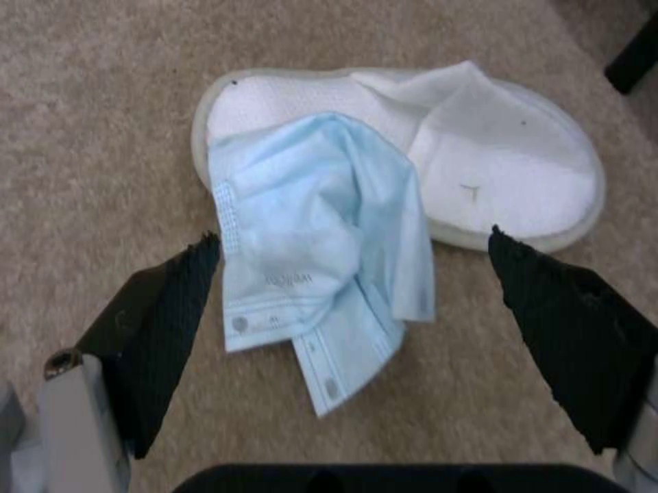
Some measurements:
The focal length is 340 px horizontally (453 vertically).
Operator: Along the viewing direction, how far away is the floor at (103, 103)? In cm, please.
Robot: 20.5 cm.
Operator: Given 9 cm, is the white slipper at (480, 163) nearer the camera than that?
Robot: No.
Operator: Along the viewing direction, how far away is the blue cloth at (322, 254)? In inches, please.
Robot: 6.6 in.
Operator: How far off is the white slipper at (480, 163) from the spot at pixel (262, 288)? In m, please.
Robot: 0.148 m.
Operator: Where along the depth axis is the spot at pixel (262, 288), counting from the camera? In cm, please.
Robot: 16.9 cm.
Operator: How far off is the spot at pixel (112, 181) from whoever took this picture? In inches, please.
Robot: 7.4 in.
